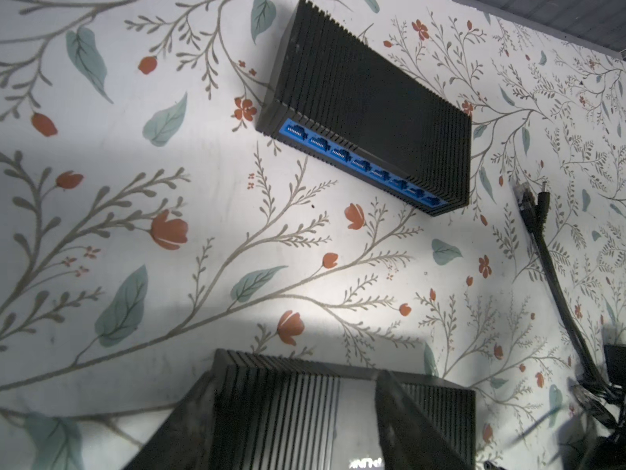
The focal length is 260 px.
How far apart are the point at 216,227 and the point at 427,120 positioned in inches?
5.72

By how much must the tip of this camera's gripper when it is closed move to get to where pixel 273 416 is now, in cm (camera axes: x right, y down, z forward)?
(-0.8, 1.5, 0.7)

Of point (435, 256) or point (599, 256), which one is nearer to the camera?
point (435, 256)

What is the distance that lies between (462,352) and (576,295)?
0.184m

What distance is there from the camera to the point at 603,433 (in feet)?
0.854

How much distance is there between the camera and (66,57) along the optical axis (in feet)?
0.357

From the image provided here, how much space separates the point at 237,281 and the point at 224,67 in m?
0.110

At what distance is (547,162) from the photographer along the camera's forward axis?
0.302 m

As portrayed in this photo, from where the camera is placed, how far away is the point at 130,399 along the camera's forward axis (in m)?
0.101

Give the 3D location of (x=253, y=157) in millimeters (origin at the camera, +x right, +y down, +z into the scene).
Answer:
(-33, -40, 143)

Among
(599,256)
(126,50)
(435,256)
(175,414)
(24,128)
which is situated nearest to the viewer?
(175,414)

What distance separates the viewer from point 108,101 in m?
0.114

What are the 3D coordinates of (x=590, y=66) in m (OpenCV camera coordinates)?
(0.401, -0.229, 0.411)

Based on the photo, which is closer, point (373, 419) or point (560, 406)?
point (373, 419)

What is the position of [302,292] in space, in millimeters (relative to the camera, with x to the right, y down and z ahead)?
(-6, 29, 144)

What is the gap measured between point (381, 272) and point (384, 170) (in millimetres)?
59

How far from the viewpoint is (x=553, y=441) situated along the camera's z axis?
0.738 ft

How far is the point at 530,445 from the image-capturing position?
211mm

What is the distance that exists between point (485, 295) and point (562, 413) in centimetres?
12.4

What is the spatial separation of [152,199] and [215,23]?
102mm

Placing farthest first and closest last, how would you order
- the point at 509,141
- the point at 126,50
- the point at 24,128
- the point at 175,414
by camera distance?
the point at 509,141, the point at 126,50, the point at 24,128, the point at 175,414

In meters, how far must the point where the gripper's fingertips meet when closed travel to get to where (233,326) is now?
0.045

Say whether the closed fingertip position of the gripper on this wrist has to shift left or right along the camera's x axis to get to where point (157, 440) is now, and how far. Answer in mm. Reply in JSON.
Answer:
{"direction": "left", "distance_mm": 31}

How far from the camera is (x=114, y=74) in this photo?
0.383ft

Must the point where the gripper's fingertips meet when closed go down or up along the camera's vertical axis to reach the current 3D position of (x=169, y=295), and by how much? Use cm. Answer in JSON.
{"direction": "up", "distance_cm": 2.6}

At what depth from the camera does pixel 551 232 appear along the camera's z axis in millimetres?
281

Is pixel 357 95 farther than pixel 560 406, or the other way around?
pixel 560 406
